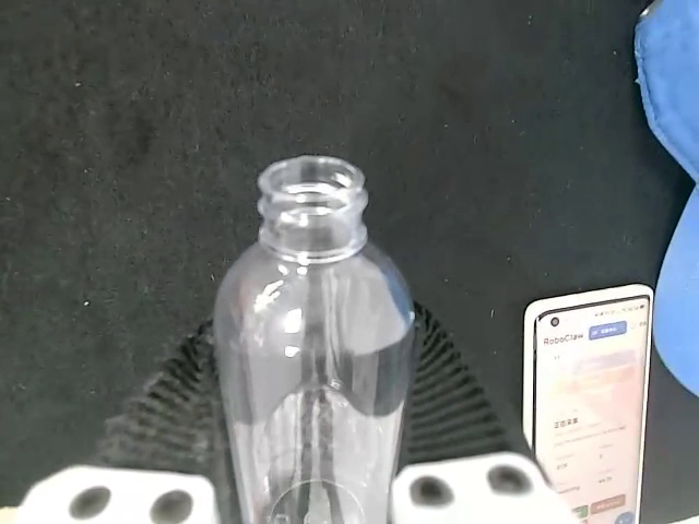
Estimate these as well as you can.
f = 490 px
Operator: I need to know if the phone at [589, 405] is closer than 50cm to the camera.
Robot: yes
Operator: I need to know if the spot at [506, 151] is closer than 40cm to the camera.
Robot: yes
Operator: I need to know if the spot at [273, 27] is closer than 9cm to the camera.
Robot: no
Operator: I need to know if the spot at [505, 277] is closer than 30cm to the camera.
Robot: yes
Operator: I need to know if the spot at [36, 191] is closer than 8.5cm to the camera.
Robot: no
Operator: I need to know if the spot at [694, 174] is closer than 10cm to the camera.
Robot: no
